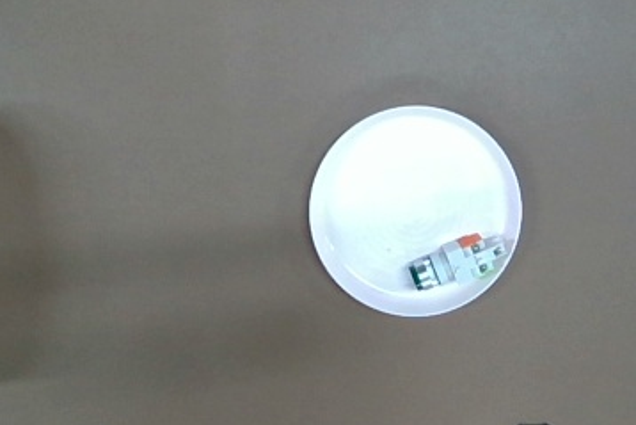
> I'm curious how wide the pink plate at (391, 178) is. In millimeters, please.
186 millimeters.
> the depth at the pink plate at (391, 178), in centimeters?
60.6 centimeters.
